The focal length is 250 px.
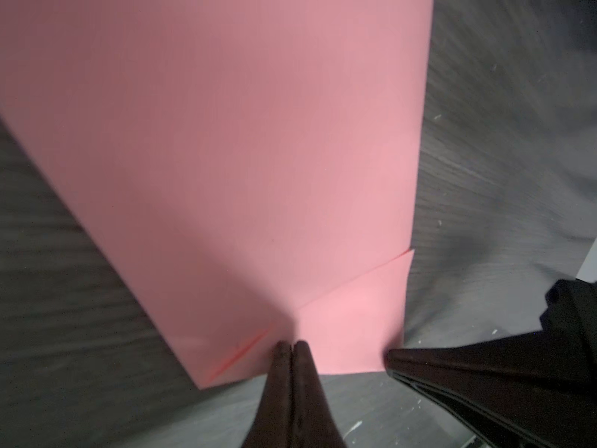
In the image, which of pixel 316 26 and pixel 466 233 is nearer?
pixel 316 26

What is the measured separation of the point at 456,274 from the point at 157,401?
17.3 centimetres

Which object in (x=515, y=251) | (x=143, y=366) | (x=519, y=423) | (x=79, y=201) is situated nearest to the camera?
(x=79, y=201)

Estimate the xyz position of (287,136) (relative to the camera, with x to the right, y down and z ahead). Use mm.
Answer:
(-3, -23, 68)

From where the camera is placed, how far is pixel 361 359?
13.2 centimetres

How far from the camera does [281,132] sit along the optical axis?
6.6cm

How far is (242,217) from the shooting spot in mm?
70

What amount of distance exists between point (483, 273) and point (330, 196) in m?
0.177

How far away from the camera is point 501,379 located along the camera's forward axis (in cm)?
10.6

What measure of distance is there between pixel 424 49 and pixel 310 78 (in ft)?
0.157

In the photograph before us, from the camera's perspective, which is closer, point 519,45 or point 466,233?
point 519,45

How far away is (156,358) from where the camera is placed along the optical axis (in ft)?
0.230

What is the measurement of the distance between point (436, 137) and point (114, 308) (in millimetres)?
124

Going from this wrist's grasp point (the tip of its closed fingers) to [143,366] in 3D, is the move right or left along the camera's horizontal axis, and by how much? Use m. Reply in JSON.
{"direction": "left", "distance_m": 0.038}

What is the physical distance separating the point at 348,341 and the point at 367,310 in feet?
0.053

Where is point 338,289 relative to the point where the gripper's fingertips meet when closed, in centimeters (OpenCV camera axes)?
(2.0, -2.3, 0.7)

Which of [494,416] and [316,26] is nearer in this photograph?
[316,26]

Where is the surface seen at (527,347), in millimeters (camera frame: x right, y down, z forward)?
(93, 47, 107)

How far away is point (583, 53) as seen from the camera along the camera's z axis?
0.166 meters

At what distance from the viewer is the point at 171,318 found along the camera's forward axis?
68mm

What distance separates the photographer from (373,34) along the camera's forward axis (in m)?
0.070

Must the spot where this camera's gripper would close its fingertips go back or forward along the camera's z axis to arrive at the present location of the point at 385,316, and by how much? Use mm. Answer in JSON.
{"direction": "forward", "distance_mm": 36}

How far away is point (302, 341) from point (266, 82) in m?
0.080

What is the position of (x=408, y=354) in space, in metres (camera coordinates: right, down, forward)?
(0.055, 0.061, 0.131)

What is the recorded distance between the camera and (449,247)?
0.486 feet

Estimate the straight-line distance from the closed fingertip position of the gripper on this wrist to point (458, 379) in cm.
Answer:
7.7

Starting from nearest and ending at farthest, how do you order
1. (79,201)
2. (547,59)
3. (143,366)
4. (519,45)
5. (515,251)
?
(79,201) → (143,366) → (519,45) → (547,59) → (515,251)
